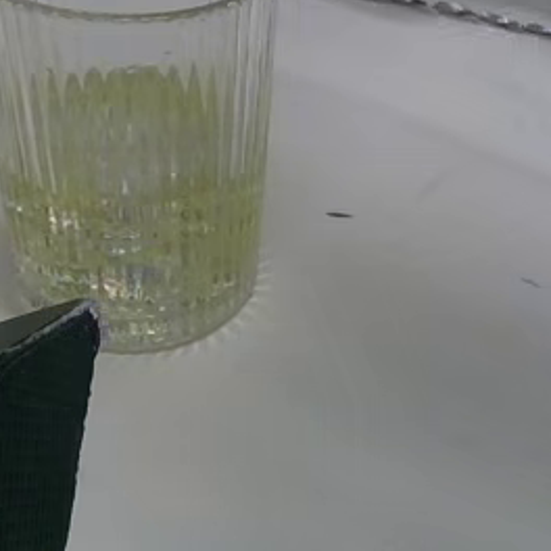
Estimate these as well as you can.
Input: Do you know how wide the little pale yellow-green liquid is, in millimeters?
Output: 65
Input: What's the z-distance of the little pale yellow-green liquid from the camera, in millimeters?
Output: 186
